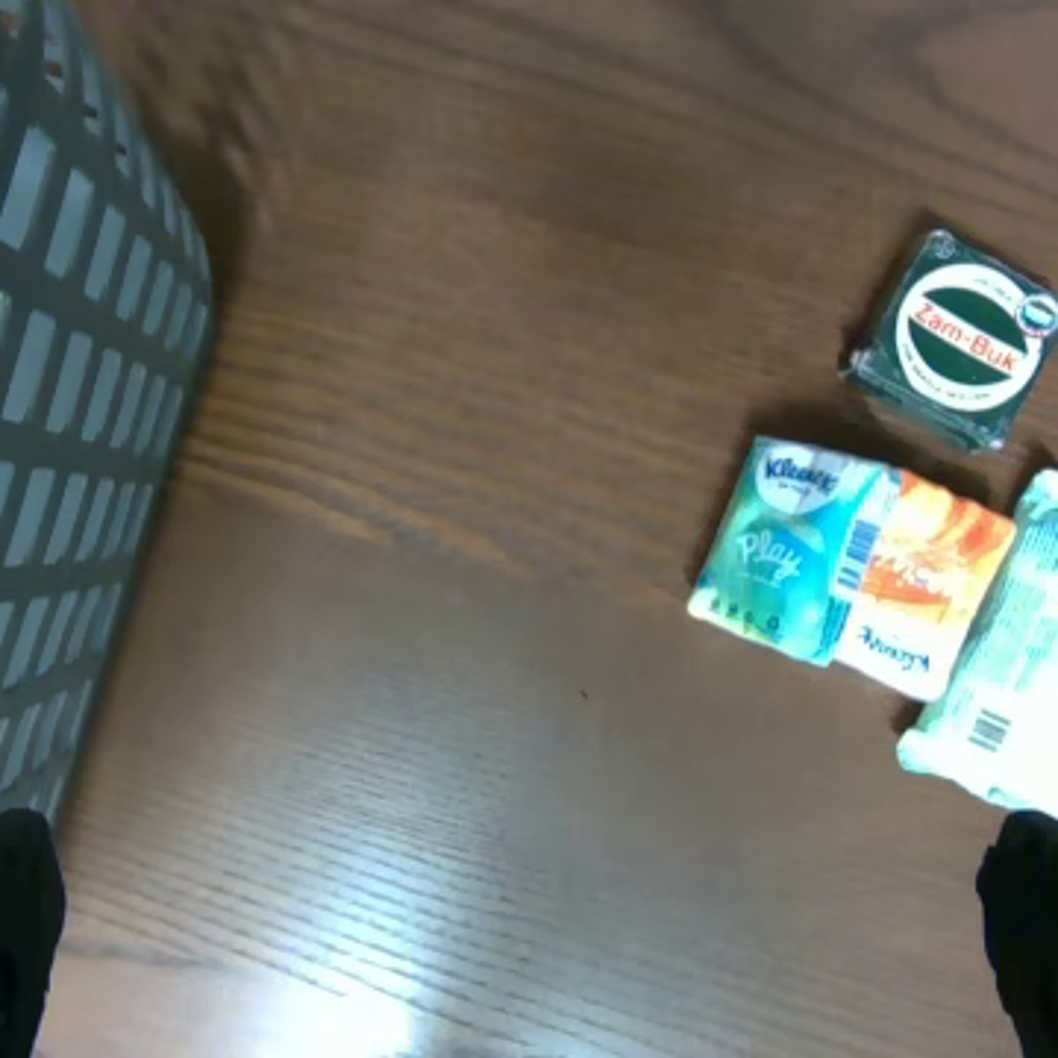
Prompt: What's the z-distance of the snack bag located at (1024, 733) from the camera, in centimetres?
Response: ~34.8 centimetres

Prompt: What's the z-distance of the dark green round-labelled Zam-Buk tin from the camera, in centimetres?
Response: ~36.0 centimetres

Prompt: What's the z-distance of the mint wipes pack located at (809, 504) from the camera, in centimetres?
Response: ~34.2 centimetres

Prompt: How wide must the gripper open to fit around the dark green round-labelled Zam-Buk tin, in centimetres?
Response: ~6.4 centimetres

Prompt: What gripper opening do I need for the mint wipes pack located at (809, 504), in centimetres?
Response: ~5.3 centimetres

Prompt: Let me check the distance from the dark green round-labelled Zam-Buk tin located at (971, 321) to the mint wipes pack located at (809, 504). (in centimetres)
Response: ~9.9 centimetres

